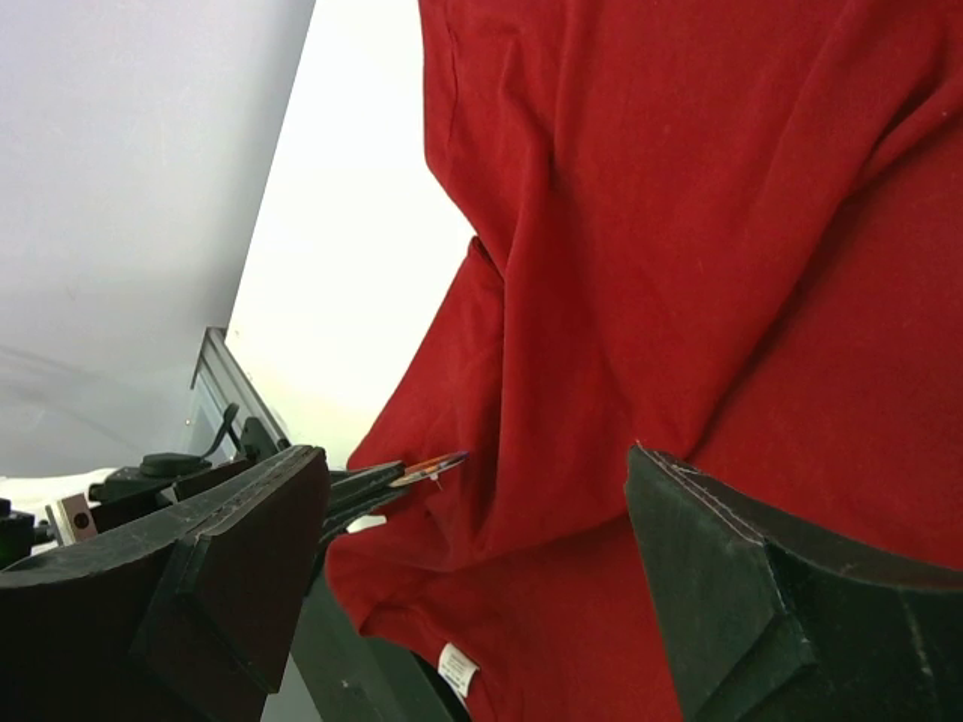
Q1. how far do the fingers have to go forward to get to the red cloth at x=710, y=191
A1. Close to 15.1 centimeters.

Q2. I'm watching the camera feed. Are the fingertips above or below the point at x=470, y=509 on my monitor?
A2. The fingertips appear above the point at x=470, y=509 in the camera image.

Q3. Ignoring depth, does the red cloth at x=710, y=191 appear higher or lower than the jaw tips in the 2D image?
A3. The red cloth at x=710, y=191 is higher in the 2D image.

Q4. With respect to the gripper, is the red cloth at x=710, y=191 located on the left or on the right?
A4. Right, as far as I can tell.

